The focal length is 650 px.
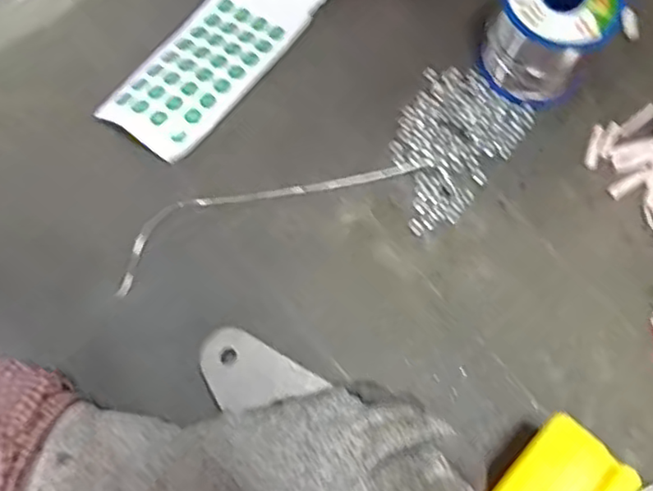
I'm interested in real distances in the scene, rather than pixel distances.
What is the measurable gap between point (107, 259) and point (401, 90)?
192 millimetres

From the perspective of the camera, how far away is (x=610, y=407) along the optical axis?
33.2cm

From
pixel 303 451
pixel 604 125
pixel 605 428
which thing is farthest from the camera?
pixel 604 125

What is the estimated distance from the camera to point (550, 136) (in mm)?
378

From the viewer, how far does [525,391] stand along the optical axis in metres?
0.34

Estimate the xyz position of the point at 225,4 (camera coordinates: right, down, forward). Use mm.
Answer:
(-62, -151, 408)

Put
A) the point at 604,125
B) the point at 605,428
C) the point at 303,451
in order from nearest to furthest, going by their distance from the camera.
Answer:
1. the point at 303,451
2. the point at 605,428
3. the point at 604,125

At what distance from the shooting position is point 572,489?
272 mm

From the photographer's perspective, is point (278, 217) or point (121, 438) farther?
point (278, 217)

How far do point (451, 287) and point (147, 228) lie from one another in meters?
0.17

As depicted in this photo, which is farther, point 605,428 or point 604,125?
point 604,125

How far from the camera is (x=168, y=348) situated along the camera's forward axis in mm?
346

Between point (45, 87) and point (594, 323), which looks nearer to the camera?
point (594, 323)

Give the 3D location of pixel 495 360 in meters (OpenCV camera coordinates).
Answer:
(0.090, 0.060, 0.343)

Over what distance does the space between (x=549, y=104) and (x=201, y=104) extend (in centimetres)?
20.6

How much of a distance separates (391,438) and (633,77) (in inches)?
10.67

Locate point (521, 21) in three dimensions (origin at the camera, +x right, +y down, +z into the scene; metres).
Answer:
(0.103, -0.118, 0.333)

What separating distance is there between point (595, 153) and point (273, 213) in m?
0.19

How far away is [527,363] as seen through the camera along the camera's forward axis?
0.34 meters

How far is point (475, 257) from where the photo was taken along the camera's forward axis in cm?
35.8

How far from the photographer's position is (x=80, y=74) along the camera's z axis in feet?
1.30

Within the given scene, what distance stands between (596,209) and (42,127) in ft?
1.06

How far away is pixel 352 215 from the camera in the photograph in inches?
14.41
